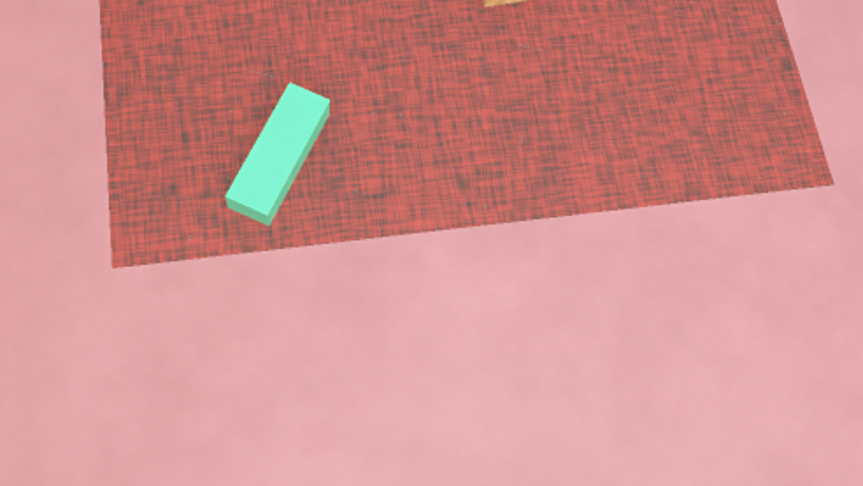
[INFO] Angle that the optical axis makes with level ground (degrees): 70
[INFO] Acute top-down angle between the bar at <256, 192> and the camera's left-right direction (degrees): 66
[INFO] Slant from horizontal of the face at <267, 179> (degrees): 0
